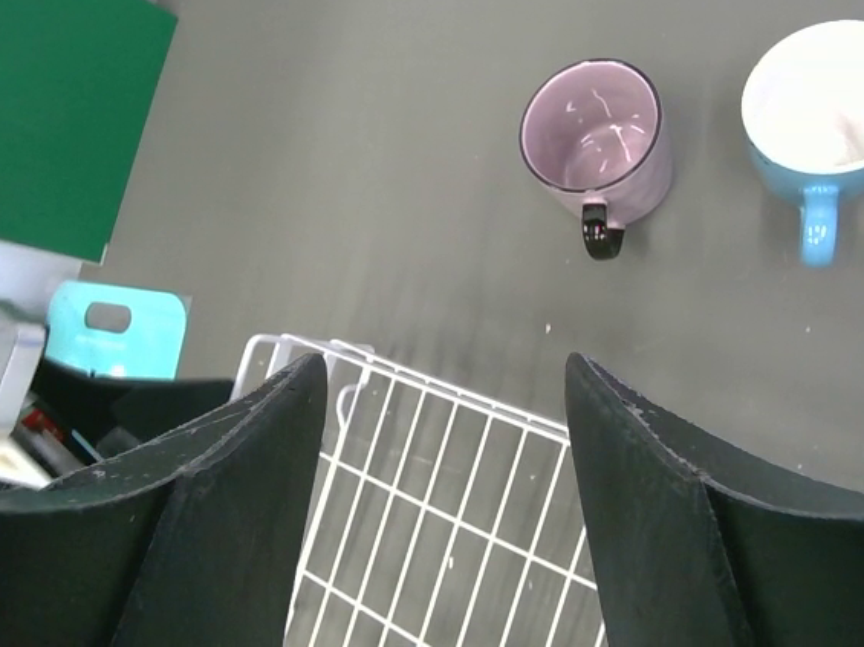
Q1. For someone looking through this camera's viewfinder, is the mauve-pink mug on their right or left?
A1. right

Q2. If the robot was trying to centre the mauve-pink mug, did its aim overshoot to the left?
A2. yes

